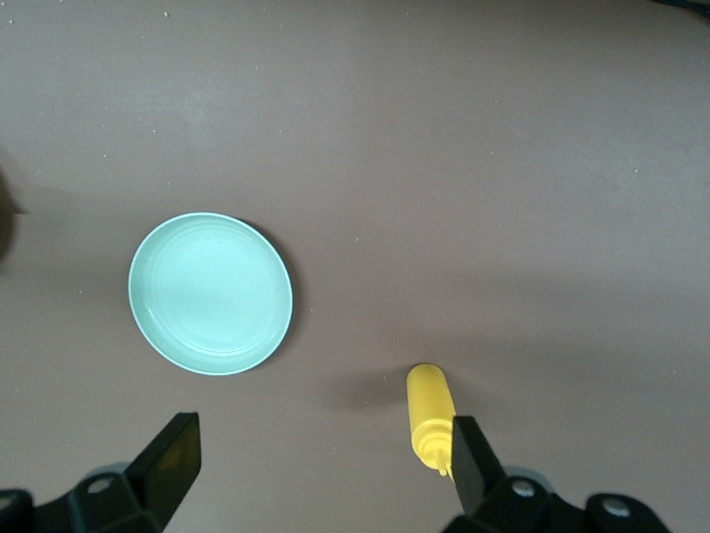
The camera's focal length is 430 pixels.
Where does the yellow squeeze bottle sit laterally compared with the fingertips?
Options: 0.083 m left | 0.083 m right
0.083 m right
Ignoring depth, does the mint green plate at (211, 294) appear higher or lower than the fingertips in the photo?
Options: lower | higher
higher
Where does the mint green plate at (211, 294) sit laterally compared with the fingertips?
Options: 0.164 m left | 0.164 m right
0.164 m left
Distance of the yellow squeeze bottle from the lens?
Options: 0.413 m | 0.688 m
0.413 m
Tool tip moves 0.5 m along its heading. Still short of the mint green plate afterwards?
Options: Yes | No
No
